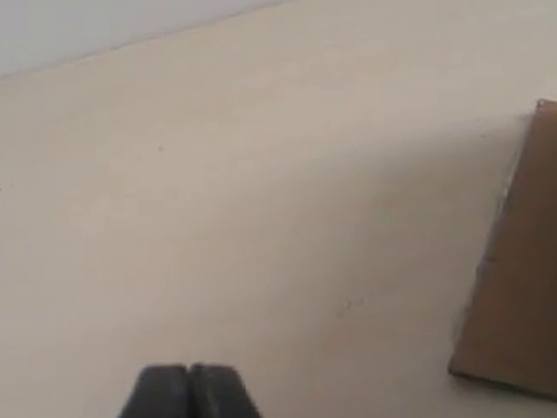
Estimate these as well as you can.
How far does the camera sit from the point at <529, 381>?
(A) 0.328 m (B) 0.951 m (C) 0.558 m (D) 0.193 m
A
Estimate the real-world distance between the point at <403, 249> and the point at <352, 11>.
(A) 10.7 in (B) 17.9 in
A
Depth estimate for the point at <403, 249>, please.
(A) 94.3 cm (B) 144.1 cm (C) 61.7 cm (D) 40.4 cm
D
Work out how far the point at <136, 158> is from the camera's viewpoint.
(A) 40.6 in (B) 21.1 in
B
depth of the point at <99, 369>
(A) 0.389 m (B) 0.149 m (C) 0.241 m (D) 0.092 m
A
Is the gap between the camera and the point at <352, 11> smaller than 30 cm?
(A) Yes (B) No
B
